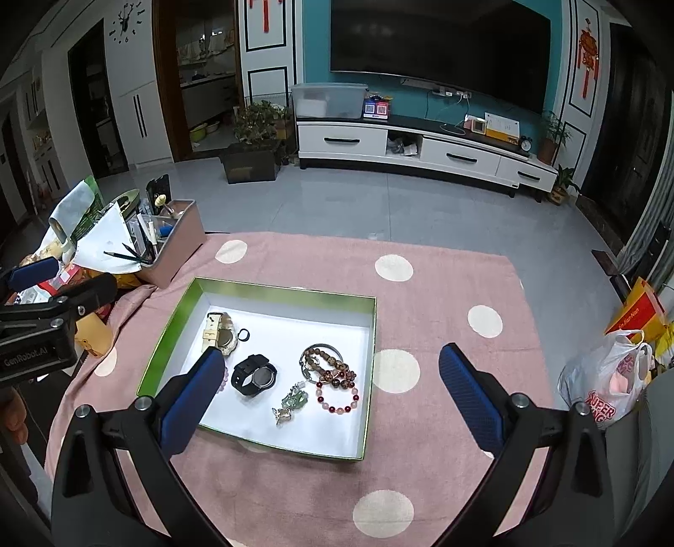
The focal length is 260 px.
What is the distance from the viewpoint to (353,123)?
4.791ft

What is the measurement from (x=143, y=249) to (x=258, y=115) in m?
1.579

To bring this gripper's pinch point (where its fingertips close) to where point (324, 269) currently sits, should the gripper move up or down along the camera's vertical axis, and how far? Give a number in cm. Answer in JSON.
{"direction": "up", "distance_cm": 4.4}

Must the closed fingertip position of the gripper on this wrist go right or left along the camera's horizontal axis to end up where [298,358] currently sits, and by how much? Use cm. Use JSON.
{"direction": "left", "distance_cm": 5.0}

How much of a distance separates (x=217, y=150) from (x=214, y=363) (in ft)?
8.884

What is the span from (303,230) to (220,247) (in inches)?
30.95

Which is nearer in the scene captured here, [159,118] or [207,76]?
[159,118]

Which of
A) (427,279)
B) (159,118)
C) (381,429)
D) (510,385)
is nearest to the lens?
(381,429)

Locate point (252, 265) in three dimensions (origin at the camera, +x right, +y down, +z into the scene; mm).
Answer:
(-155, -15, 481)

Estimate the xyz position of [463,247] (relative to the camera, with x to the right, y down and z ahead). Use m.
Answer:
(0.668, -0.133, 1.215)

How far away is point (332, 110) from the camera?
1457 mm

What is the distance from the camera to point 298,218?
135.3 cm

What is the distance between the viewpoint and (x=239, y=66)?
4.709ft

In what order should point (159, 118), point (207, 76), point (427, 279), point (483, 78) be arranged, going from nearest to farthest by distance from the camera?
point (427, 279) → point (483, 78) → point (159, 118) → point (207, 76)

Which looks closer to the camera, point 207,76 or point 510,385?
point 510,385

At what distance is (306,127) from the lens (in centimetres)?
152.1

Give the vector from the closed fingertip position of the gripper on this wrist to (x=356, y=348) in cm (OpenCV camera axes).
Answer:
(3.2, 7.1, 23.3)

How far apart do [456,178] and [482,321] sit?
1.621m

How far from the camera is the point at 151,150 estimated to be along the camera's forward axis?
201.7 cm

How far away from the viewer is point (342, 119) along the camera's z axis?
1474 millimetres

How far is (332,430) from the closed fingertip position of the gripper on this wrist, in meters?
0.218

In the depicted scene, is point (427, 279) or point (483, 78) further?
point (483, 78)

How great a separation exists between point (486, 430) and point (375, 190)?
5.349ft

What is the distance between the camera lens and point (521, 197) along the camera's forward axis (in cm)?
165.8

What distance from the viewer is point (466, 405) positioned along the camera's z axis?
3.14 inches

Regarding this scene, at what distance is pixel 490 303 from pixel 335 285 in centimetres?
28.8

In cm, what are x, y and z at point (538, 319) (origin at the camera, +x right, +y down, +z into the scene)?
(92.6, 20.9, 89.0)
